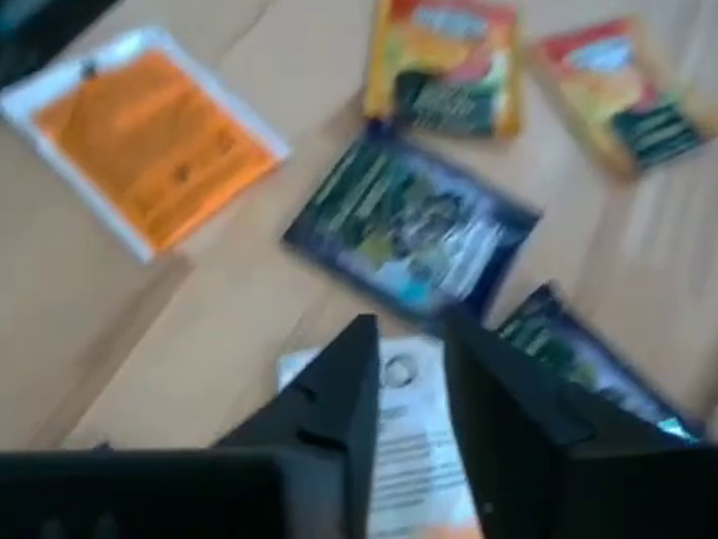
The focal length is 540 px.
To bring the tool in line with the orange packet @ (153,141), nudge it left.
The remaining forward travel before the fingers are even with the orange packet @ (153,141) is 10 cm.
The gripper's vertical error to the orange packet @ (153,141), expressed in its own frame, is 2 cm up.
